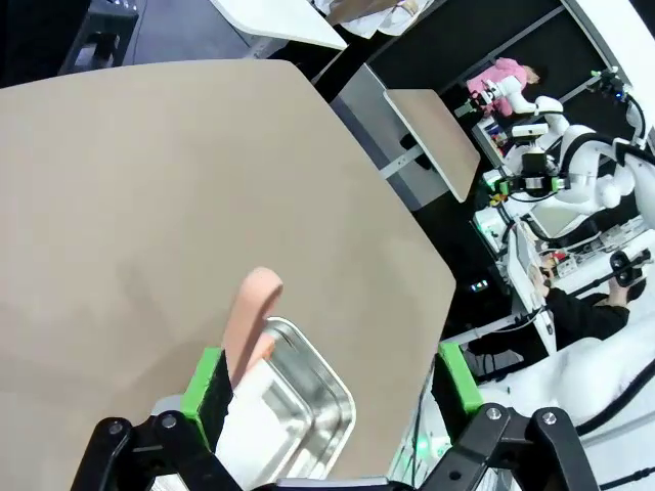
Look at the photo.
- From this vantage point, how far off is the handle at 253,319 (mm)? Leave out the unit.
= 185
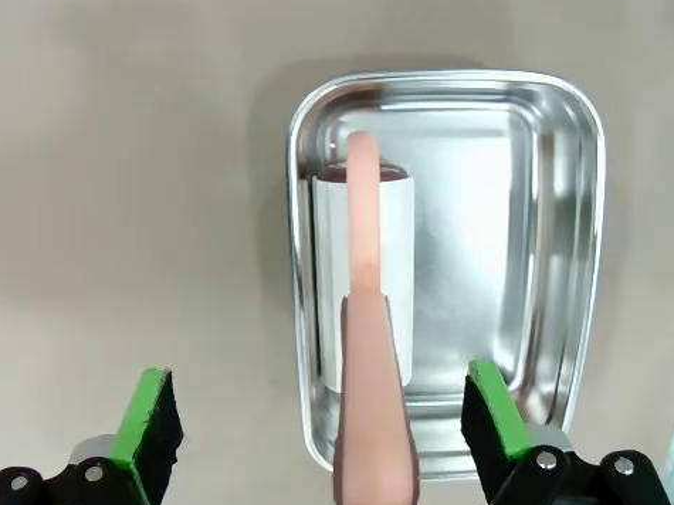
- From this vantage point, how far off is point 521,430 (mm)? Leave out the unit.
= 106
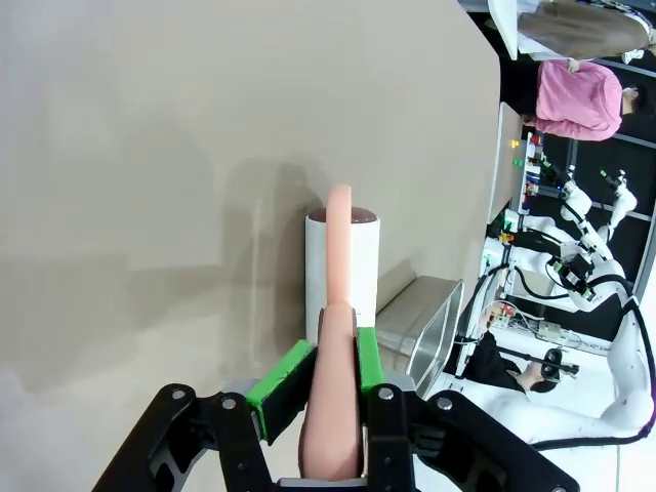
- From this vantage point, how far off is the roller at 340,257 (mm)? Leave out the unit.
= 167
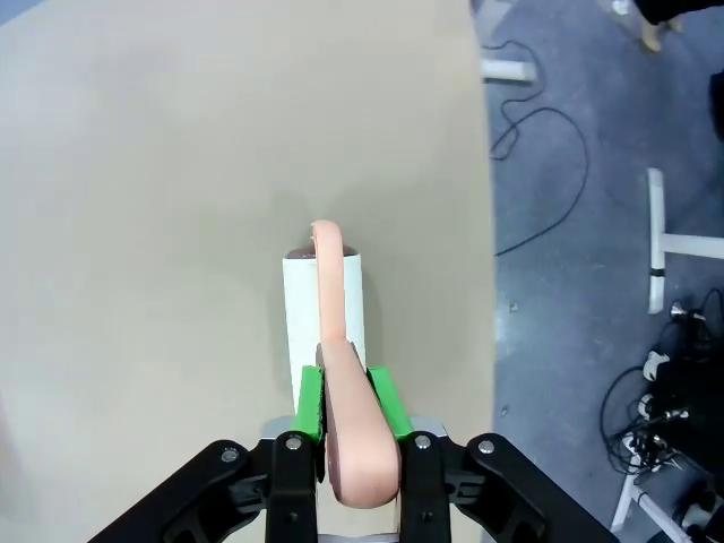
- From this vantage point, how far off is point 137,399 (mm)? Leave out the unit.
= 268
